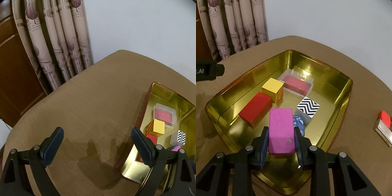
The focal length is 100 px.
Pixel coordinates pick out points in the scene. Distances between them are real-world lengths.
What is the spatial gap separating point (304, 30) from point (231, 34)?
1.615 feet

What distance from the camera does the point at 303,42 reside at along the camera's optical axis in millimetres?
410

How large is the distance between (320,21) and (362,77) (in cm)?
30.5

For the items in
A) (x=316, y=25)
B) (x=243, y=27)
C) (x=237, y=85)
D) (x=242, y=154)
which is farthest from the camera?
(x=243, y=27)

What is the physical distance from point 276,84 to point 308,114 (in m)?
0.081

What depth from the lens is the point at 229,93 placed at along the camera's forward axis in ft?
0.530

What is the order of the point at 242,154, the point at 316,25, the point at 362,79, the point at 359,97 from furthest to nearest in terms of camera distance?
the point at 316,25
the point at 362,79
the point at 359,97
the point at 242,154

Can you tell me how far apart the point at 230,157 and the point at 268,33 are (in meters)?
0.791

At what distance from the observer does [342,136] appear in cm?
15.6

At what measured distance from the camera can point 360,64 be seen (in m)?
0.339

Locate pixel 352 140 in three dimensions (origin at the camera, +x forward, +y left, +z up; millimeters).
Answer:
(151, -113, -78)

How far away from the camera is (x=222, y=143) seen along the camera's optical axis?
0.133 meters

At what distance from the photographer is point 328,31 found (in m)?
0.352

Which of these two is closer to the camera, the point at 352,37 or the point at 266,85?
the point at 266,85

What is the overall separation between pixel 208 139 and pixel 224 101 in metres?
0.092

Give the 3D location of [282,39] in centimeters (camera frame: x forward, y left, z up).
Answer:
(43.2, 4.9, 29.6)

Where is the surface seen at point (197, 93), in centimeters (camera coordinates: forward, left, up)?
(17.8, 27.0, 1.5)

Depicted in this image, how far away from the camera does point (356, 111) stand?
196 mm

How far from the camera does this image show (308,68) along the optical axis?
247 millimetres

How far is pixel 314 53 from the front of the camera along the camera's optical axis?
33.6cm

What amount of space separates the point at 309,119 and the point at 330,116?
6.0cm

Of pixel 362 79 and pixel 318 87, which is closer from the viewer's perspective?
pixel 318 87
